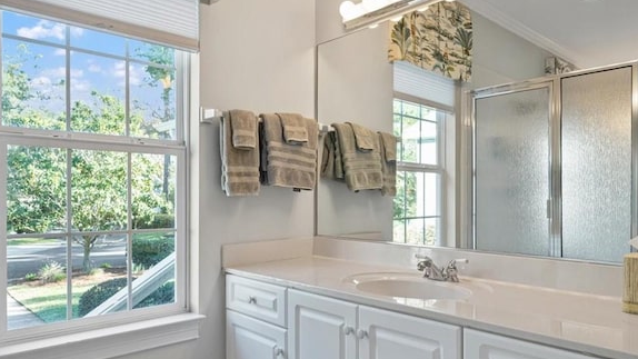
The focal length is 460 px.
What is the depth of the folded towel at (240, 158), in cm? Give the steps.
Endpoints: (239, 109), (240, 196)
Real size ~ 37.2 cm
Size in the image = sqrt((240 - 239)**2 + (196 - 109)**2) = 87 px
Distance from the camera = focal length * real size / size in the image = 460 * 37.2 / 87 = 196.7 cm
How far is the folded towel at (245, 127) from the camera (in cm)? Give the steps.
Endpoints: (243, 110), (243, 149)
Real size ~ 17.0 cm
Size in the image = 149 - 110 = 39 px
Distance from the camera = focal length * real size / size in the image = 460 * 17.0 / 39 = 200.5 cm
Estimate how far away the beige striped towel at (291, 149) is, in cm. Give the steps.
Endpoints: (290, 113), (290, 189)
Real size ~ 34.5 cm
Size in the image = 189 - 113 = 76 px
Distance from the camera = focal length * real size / size in the image = 460 * 34.5 / 76 = 208.8 cm
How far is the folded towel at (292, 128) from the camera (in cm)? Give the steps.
Endpoints: (292, 113), (292, 144)
Real size ~ 14.2 cm
Size in the image = 144 - 113 = 31 px
Distance from the camera = focal length * real size / size in the image = 460 * 14.2 / 31 = 210.7 cm
